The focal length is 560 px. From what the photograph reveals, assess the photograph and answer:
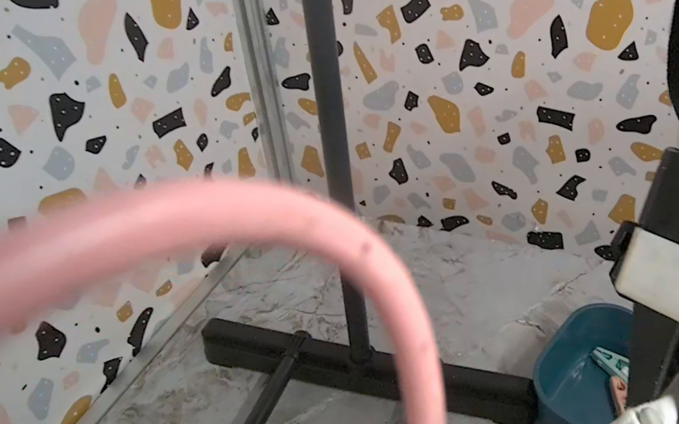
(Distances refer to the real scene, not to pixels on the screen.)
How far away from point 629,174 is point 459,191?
9.96 inches

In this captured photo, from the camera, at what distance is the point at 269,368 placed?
658 millimetres

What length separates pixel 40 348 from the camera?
0.644 m

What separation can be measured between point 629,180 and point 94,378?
70.6 centimetres

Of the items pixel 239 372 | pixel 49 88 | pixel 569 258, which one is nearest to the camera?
pixel 49 88

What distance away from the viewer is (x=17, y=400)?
62.8 cm

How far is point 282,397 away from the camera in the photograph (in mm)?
639

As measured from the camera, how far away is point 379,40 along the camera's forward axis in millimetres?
773

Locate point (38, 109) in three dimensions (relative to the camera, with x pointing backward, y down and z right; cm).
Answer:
(-61.0, -9.2, -27.5)

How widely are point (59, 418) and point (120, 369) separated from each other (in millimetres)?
80

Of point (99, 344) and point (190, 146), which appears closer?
point (99, 344)

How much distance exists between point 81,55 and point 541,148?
0.557 m

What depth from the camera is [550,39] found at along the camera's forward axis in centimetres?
67.3

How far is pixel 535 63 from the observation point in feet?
2.281

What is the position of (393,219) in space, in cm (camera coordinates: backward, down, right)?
(-92.0, 1.2, 9.7)

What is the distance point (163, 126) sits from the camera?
0.757 m

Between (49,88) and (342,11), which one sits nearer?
(49,88)

